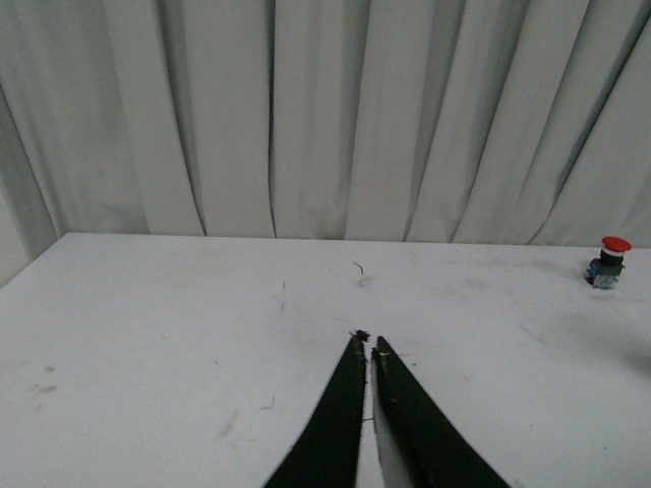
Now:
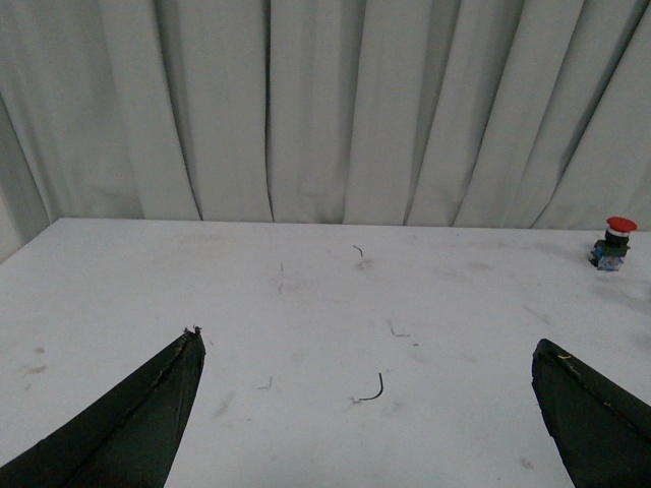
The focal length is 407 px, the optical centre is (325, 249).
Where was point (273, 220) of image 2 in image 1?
[275, 235]
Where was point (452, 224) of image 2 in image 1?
[451, 240]
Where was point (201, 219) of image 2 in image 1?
[205, 234]
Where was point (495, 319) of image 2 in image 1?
[492, 338]
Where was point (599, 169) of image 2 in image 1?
[595, 188]
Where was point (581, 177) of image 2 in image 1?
[577, 196]
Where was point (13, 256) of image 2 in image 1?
[22, 272]
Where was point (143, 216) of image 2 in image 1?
[148, 231]
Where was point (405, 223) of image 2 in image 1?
[405, 239]
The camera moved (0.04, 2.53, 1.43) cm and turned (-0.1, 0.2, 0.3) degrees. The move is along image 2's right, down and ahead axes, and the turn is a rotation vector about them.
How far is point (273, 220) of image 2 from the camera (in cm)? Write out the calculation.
In image 1: (275, 235)
Lens distortion: small
Corrected for the turn = (275, 235) rotated by (0.1, -0.2, -0.3) degrees = (273, 235)
Parallax in y = 235 − 220 = 15 px
Pixels from centre = 235 − 249 = -14 px
Depth = (focal length × move down − pixels from centre × move ahead) ÷ parallax = (407 × 2.53 − (-14) × 1.43) ÷ 15 = (1029.71 − (-20.02)) ÷ 15 = 1049.73 ÷ 15 = 70.0 cm
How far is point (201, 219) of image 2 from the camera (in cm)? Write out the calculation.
In image 1: (205, 234)
Lens distortion: small
Corrected for the turn = (205, 234) rotated by (0.1, -0.2, -0.3) degrees = (203, 234)
Parallax in y = 234 − 219 = 15 px
Pixels from centre = 234 − 249 = -15 px
Depth = (focal length × move down − pixels from centre × move ahead) ÷ parallax = (407 × 2.53 − (-15) × 1.43) ÷ 15 = (1029.71 − (-21.45)) ÷ 15 = 1051.16 ÷ 15 = 70.1 cm
